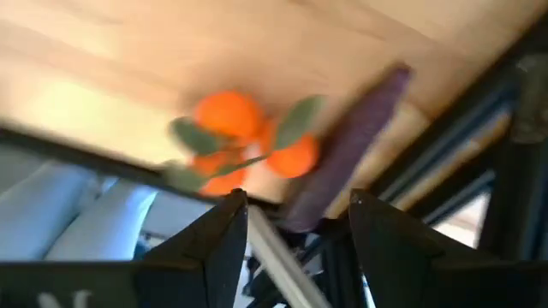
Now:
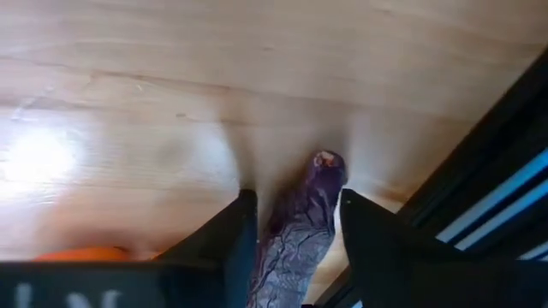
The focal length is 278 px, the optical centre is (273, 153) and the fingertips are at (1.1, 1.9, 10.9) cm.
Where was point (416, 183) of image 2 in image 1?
[440, 107]
